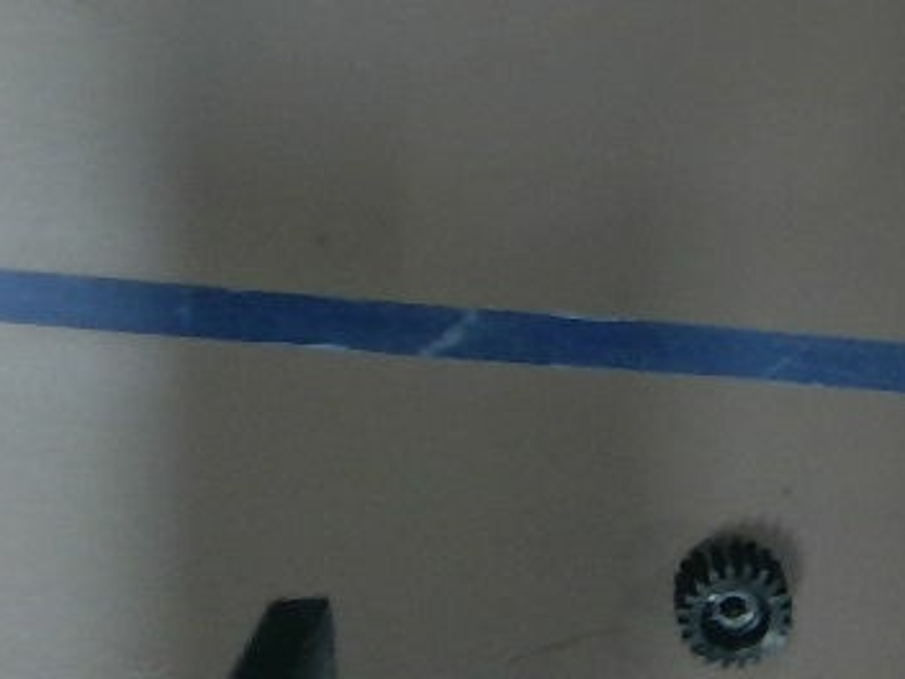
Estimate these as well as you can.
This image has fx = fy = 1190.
To center on the small black toothed gear at <731, 597>, the arm must translate right.
The forward offset of the small black toothed gear at <731, 597> from the gripper's fingertips along the tool axis is 61 millimeters.
